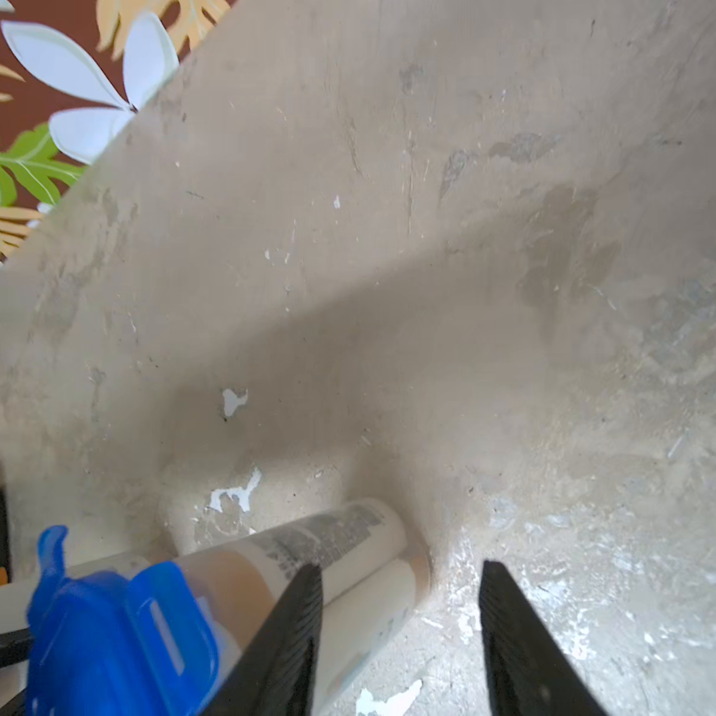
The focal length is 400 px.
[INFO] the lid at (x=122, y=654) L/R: Left.
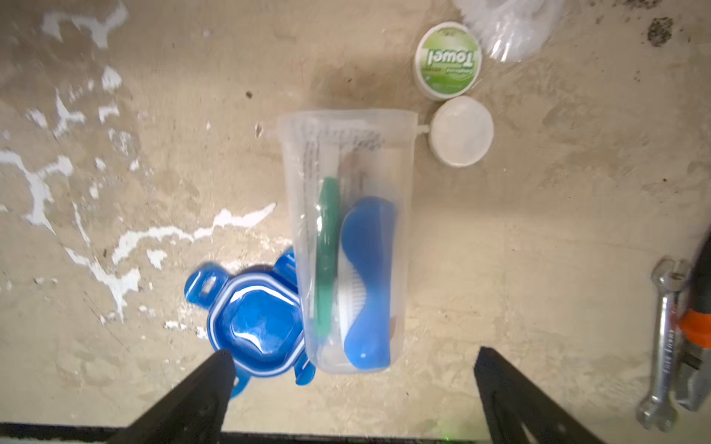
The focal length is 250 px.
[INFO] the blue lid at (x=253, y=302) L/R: Left.
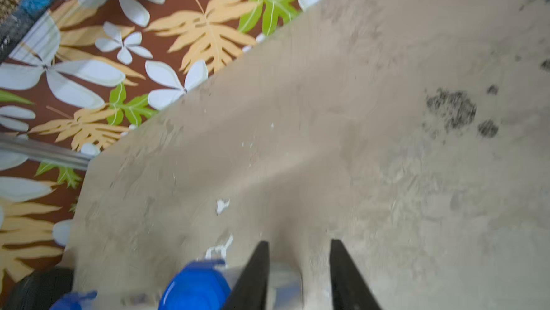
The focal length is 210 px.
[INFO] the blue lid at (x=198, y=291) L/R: Left.
